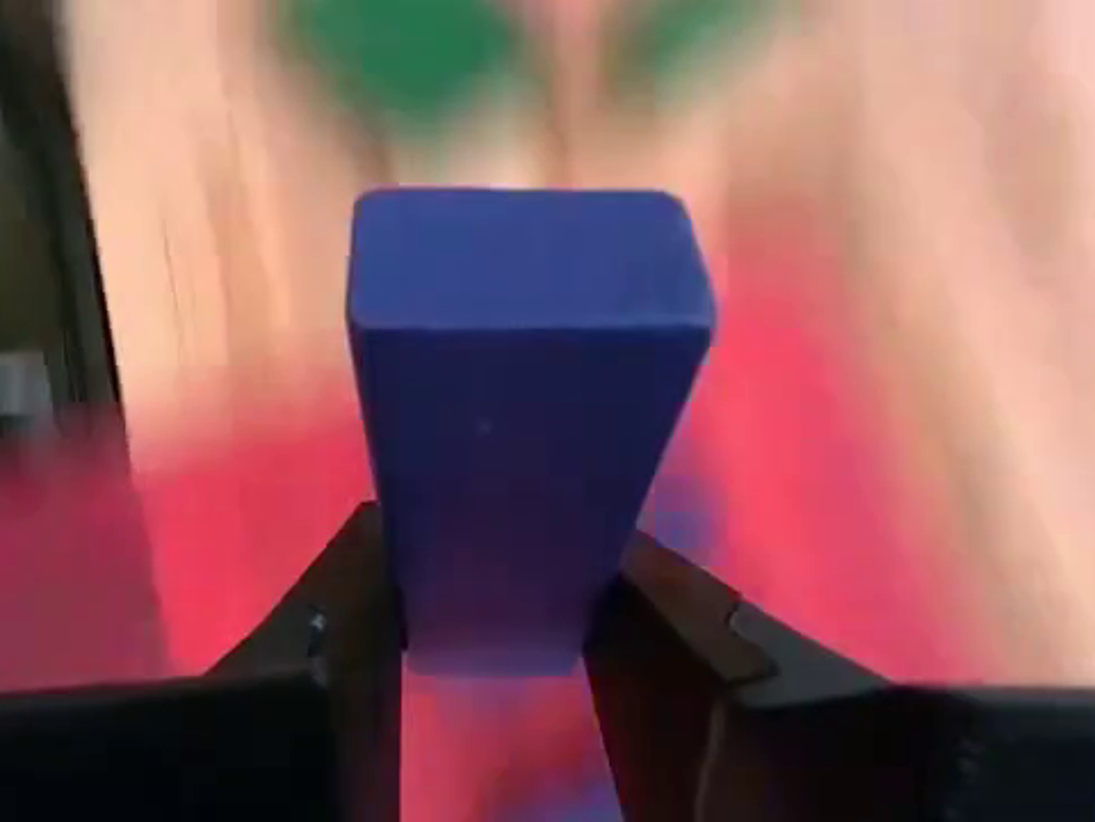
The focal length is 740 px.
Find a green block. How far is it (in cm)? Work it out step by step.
Position in the image: (407, 55)
Edge pixels: (318, 62), (514, 62)
Apparent span = 514 - 318 = 196 px
True span ~ 6.1 cm
Distance from the camera = focal length * true span / apparent span = 740 * 6.1 / 196 = 23.0 cm
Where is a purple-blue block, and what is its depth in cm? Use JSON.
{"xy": [534, 300], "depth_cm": 5.3}
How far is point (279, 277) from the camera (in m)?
0.22
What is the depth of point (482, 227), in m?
0.06
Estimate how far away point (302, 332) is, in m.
0.22
